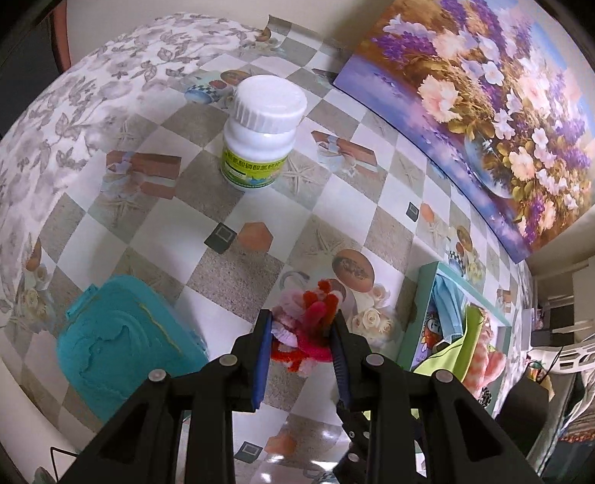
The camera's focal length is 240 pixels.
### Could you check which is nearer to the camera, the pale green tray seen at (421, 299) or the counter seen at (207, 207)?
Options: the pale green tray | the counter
the counter

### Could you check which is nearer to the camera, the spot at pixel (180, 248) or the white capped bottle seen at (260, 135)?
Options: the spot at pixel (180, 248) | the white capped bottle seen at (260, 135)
the white capped bottle seen at (260, 135)

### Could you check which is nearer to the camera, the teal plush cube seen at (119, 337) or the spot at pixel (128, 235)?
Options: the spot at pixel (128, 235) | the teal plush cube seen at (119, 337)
the teal plush cube seen at (119, 337)

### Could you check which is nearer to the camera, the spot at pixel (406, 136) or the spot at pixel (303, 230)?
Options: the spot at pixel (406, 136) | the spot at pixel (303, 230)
the spot at pixel (303, 230)

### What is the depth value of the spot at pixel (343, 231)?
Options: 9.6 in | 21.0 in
9.6 in

